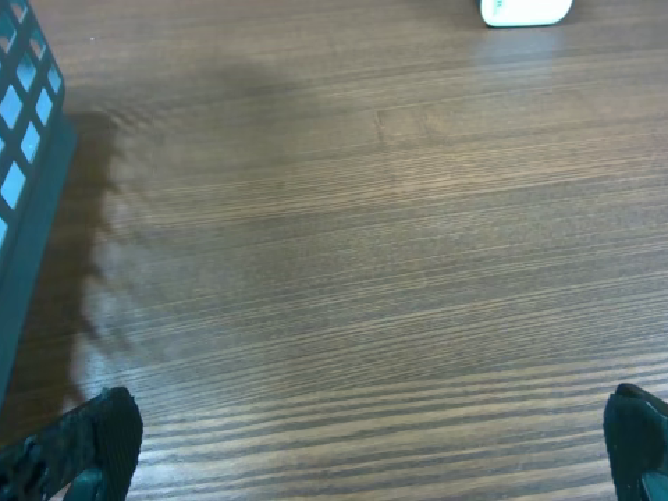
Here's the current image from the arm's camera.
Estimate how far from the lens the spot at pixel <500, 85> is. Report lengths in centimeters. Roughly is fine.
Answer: 37 cm
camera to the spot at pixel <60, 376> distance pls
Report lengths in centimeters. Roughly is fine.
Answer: 24 cm
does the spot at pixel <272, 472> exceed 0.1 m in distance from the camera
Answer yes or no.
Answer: Yes
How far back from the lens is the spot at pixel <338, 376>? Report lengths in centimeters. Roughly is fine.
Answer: 22 cm
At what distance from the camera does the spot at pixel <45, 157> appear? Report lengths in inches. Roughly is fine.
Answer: 12 in
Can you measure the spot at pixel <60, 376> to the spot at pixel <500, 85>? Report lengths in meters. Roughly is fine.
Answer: 0.37 m
